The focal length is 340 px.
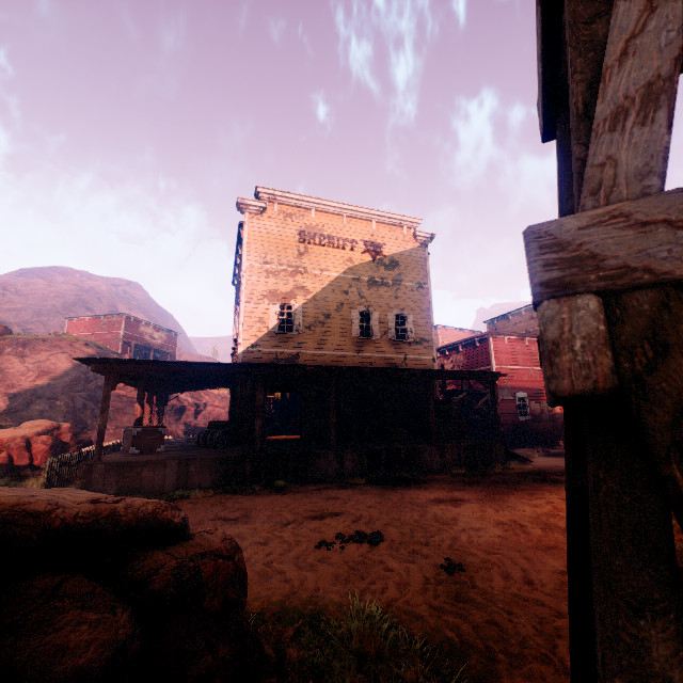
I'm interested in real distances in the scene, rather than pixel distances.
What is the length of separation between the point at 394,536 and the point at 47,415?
23.3 metres

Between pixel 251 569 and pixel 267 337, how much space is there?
445 inches

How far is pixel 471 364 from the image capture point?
2372 cm

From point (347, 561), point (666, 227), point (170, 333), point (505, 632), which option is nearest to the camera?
point (666, 227)

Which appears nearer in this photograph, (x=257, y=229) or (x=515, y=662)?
(x=515, y=662)

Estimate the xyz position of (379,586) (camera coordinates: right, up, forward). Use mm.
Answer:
(462, -2984, 4160)

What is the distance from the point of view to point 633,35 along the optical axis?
763 millimetres

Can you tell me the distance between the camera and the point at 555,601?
380 centimetres

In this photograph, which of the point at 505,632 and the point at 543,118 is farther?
the point at 505,632

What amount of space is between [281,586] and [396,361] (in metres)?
13.7

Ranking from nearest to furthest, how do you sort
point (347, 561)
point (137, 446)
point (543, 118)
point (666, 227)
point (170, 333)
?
point (666, 227) → point (543, 118) → point (347, 561) → point (137, 446) → point (170, 333)

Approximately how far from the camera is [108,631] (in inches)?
64.7

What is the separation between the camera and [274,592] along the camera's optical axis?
4.07 m

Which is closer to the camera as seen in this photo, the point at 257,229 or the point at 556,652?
the point at 556,652

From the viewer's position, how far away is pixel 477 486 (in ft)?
32.7

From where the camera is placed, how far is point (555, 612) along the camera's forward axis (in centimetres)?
360

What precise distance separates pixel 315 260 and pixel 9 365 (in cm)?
2129

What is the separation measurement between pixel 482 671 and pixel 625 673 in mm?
3135

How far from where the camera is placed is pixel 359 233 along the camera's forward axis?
1814 cm

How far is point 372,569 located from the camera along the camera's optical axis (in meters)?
4.70

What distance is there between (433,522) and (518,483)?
16.5ft

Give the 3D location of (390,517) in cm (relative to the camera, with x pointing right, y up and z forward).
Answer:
(100, -362, 704)

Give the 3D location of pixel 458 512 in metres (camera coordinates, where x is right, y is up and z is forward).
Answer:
(2.48, -3.63, 7.23)
